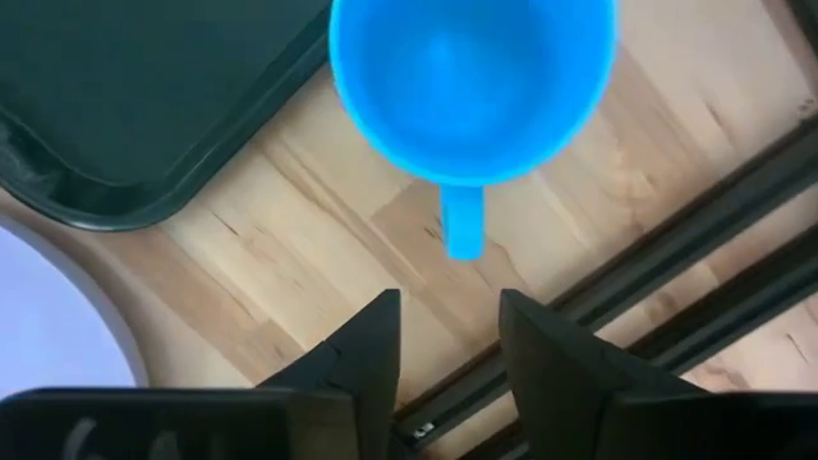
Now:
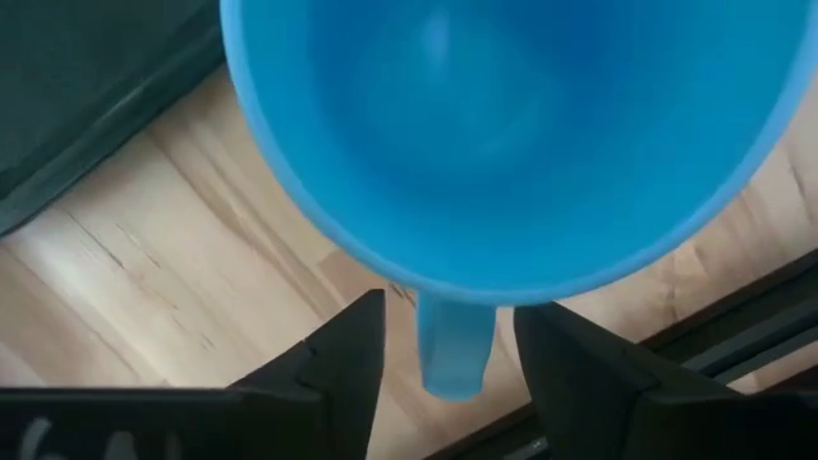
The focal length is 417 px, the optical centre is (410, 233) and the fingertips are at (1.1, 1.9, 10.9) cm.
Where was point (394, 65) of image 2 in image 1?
[414, 73]
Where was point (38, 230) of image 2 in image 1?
[182, 217]
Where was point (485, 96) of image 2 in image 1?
[475, 83]
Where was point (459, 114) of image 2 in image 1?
[459, 98]
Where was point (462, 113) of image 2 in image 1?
[461, 97]
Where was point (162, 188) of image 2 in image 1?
[262, 178]
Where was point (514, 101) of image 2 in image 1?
[495, 83]
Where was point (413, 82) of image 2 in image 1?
[427, 81]
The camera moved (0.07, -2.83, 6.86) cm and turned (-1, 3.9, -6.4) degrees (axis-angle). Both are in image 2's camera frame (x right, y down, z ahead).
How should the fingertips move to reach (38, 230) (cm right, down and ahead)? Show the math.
Same point in image 1: (182, 217)
Lens distortion: small
Without the rotation = (182, 217) rotated by (1, -3.9, 6.4) degrees = (147, 181)
Disparity in x = 147 - 38 = 109 px
Pixels from centre = 147 - 410 = -263 px
Depth = (focal length * move right - pixels from centre * move ahead) / disparity = (417 * 0.07 - (-263) * 6.86) / 109 = (29.19 - (-1804.18)) / 109 = 1833.37 / 109 = 16.8 cm
Right of the camera ~ -15.2 cm
Down from the camera ~ -0.1 cm
From the fingertips = (right, down, depth) - fingertips = (-15.2, -0.1, 16.8) - (1.1, 1.9, 10.9) = (-16.3, -2.0, 5.9) cm
If I closed now, would that point be between the fingertips? no
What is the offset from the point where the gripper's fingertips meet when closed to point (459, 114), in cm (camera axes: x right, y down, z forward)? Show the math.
Same point in image 1: (459, 98)
Lens distortion: small
Without the rotation = (459, 98) rotated by (1, -3.9, 6.4) degrees = (446, 96)
Disparity in y = 96 - 114 = -18 px
Pixels from centre = 96 - 233 = -137 px
Depth = (focal length * move down - pixels from centre * move ahead) / disparity = (417 * (-2.83) - (-137) * 6.86) / (-18) = (-1180.11 - (-939.82)) / (-18) = -240.29 / (-18) = 13.3 cm
Right of the camera = (x - centre x) * depth / focal length = (459 - 410) * 13.3 / 417 = 1.6 cm
Down from the camera = (y - centre y) * depth / focal length = (114 - 233) * 13.3 / 417 = -3.8 cm
From the fingertips = (right, down, depth) - fingertips = (1.6, -3.8, 13.3) - (1.1, 1.9, 10.9) = (0.5, -5.7, 2.4) cm
If I closed now, would that point be between the fingertips? no
